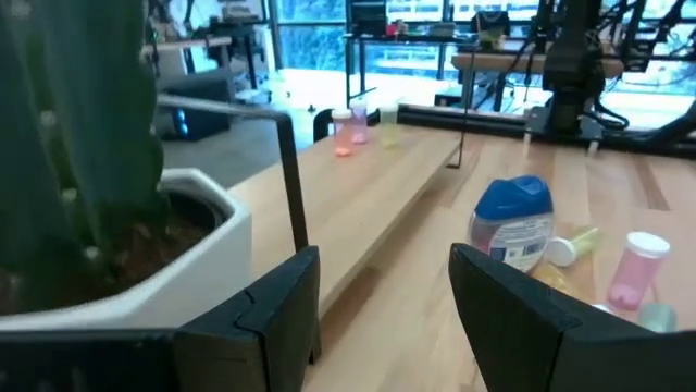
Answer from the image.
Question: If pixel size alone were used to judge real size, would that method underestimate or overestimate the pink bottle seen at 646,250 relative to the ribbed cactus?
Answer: Underestimate.

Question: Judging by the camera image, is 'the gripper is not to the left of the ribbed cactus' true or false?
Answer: True.

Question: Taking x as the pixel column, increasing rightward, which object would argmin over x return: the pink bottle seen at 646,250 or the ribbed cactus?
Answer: The ribbed cactus.

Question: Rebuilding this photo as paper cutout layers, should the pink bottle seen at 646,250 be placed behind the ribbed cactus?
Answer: Yes.

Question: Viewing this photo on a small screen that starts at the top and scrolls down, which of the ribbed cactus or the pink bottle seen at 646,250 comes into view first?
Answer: The ribbed cactus.

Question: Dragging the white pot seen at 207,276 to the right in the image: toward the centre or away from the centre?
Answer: Toward the centre.

